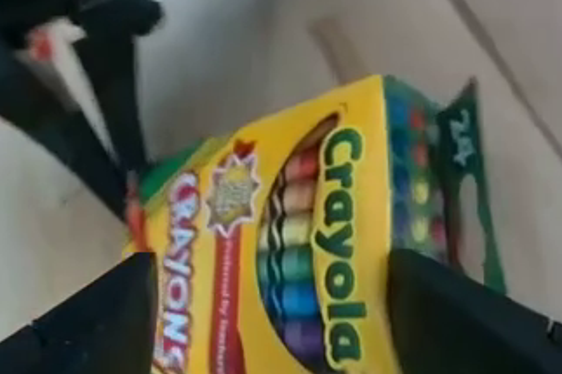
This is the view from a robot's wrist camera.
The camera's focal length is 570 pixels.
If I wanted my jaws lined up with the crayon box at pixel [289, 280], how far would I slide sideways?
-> Right by 0.2cm
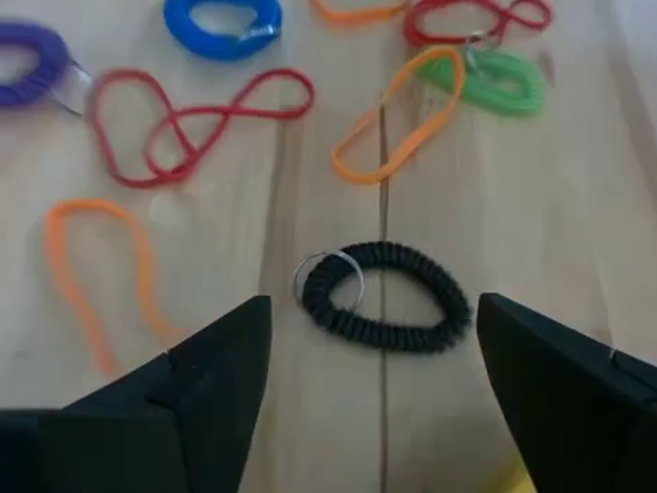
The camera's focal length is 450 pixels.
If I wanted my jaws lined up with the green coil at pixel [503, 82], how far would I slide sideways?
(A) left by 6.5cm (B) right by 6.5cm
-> B
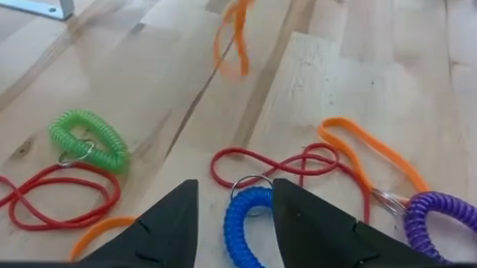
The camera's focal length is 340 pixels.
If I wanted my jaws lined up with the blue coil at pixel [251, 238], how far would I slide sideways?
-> Right by 1.3cm
